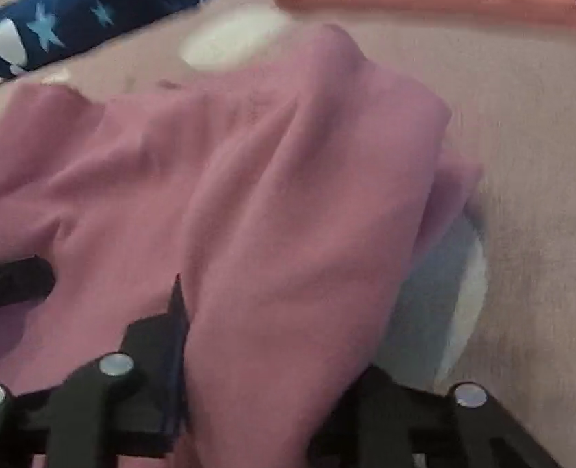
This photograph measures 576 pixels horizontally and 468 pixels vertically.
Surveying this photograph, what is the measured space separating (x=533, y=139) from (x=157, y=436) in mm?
136

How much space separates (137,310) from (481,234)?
10.9 centimetres

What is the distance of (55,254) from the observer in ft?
0.507

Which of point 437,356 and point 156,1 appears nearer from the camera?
point 437,356

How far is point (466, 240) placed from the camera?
118mm

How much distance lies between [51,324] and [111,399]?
0.299 ft

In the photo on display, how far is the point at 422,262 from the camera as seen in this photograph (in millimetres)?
120

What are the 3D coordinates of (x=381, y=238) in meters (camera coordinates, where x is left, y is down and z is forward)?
(-0.020, 0.001, 0.089)

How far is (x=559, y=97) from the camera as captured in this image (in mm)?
127

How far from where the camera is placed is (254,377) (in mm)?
82

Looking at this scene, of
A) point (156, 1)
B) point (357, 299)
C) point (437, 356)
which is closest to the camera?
point (357, 299)

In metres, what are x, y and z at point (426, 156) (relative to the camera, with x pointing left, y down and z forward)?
(-0.034, -0.018, 0.096)

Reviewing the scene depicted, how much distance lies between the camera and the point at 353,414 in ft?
0.254

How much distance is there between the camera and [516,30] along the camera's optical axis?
159 millimetres

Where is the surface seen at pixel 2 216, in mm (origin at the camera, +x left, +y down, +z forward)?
(124, -4, 154)

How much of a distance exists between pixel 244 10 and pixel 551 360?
25.7 centimetres

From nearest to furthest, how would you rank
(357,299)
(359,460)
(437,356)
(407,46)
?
1. (359,460)
2. (357,299)
3. (437,356)
4. (407,46)

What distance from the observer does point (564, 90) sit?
128mm

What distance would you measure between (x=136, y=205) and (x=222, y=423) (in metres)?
0.102

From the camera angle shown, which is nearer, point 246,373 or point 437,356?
point 246,373

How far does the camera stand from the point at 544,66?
0.453 feet

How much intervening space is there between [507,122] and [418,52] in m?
0.058

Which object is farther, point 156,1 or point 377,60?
point 156,1
